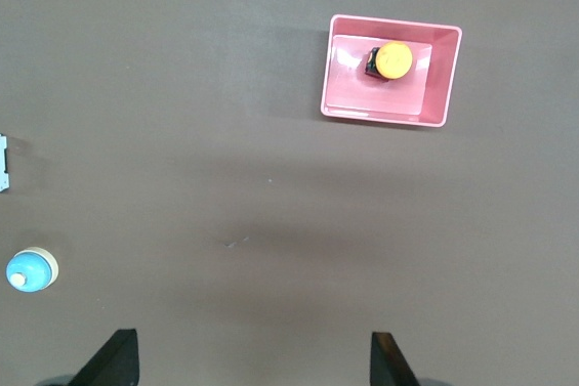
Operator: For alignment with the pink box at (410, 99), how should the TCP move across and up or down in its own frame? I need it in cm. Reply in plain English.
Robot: Go 17.8 cm to the right and 14.6 cm up.
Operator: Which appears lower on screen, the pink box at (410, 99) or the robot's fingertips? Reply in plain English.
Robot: The robot's fingertips are lower in the shot.
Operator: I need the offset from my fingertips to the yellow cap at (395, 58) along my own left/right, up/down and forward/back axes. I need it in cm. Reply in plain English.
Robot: 13.2 cm to the right, 17.8 cm up and 28.2 cm forward.
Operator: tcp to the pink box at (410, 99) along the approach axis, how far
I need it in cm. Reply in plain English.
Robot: Around 36.7 cm forward.
